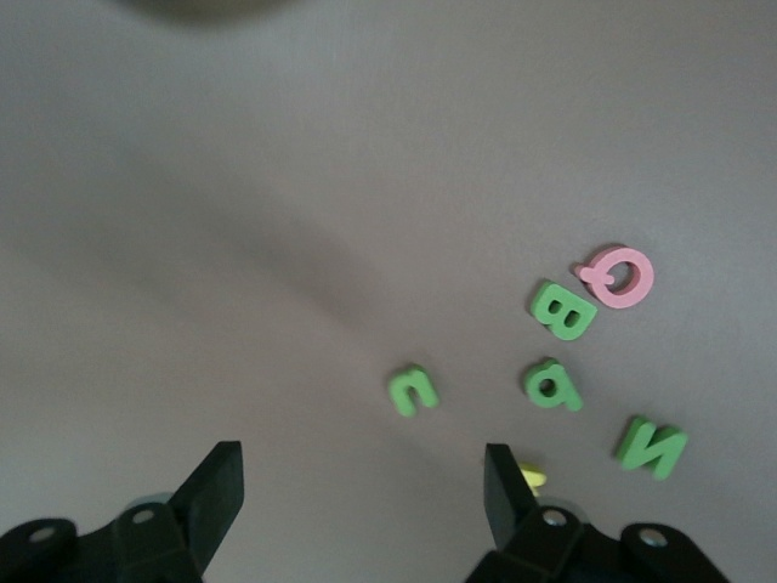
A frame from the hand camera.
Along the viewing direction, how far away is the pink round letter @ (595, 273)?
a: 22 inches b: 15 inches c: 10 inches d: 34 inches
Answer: c
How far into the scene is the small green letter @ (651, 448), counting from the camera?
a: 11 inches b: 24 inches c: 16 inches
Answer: a
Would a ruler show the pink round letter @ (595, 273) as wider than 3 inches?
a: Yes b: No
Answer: b
